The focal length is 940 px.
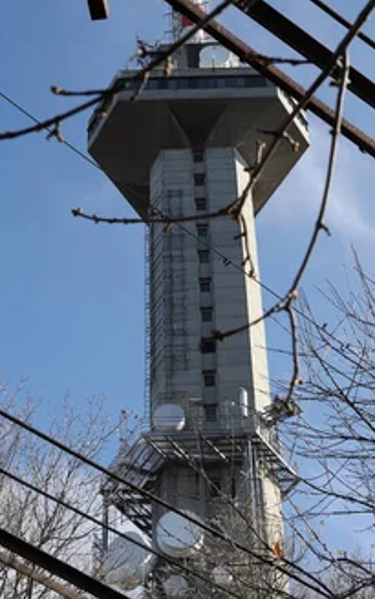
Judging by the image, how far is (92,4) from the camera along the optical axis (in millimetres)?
4641

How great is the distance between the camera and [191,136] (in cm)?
5278

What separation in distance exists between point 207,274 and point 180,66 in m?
15.5

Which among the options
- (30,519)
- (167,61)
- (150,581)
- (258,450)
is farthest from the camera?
(258,450)

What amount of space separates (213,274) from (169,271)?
219cm

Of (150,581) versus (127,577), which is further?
(150,581)

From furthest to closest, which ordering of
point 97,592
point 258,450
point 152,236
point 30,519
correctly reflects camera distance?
point 152,236 → point 258,450 → point 30,519 → point 97,592

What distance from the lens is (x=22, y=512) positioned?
13.2m

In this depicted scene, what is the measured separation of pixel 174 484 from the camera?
137ft

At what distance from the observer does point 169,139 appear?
172ft

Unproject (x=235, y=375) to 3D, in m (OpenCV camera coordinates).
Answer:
(2.24, 3.58, 44.06)

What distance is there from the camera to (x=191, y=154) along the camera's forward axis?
51.8 metres

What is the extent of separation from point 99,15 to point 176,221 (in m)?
2.56

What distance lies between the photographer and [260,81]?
53230 millimetres

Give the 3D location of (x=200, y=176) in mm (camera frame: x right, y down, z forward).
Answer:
(688, -6655, 50835)

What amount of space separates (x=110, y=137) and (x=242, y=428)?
19833 millimetres

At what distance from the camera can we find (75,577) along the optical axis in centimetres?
407

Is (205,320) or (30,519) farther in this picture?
(205,320)

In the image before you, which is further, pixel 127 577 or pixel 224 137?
pixel 224 137

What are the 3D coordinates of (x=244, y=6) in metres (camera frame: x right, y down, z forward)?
(0.14, -0.74, 2.39)

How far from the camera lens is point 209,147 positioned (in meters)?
52.2

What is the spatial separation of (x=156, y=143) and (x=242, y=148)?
4872 mm

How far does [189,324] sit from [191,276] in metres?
2.74
